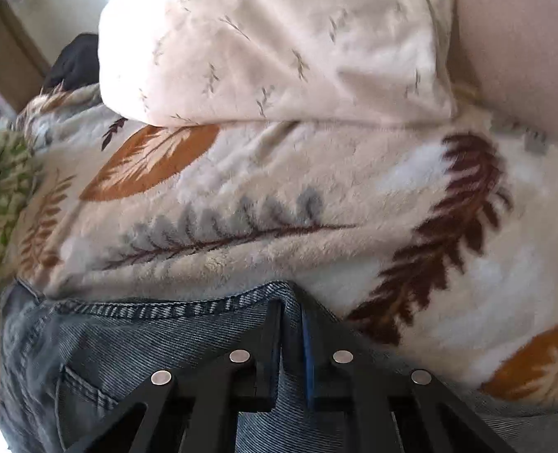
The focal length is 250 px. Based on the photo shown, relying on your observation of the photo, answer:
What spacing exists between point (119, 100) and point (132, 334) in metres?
0.244

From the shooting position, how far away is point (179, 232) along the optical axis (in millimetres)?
162

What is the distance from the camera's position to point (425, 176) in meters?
0.143

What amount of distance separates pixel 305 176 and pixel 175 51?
14.6 centimetres

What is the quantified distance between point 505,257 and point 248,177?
176 millimetres

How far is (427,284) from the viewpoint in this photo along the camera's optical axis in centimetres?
11.2

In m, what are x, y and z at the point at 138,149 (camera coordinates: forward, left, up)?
(0.224, 0.144, 0.080)

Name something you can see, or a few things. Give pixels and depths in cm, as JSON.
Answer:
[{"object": "cream pillow", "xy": [274, 41], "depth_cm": 13.5}]

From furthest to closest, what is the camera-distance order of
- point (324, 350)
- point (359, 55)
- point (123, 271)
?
point (123, 271) → point (359, 55) → point (324, 350)

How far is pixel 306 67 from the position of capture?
143mm

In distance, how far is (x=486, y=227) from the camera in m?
0.115

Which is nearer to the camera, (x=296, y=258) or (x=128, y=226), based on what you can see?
(x=296, y=258)

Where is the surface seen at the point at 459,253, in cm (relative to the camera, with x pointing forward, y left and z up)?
(11.4, -10.0, -1.4)

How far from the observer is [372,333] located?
0.108m

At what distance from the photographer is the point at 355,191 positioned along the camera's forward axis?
149 millimetres

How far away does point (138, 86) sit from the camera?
188 mm

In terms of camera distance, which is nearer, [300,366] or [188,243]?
[300,366]

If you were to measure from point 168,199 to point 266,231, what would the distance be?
0.284 feet
